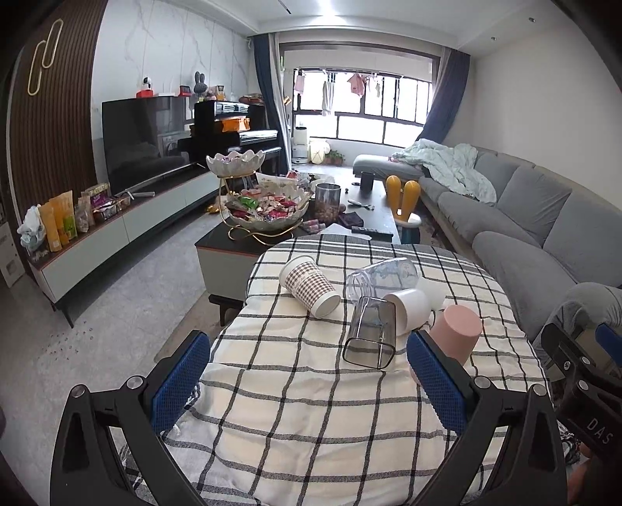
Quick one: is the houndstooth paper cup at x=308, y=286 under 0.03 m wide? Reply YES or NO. NO
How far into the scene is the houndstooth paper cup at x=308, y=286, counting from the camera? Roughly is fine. approx. 0.37 m
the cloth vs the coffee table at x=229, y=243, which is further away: the coffee table
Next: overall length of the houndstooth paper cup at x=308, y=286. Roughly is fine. approx. 0.11 m
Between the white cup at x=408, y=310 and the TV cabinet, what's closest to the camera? the white cup
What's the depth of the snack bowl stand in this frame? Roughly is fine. approx. 0.76 m
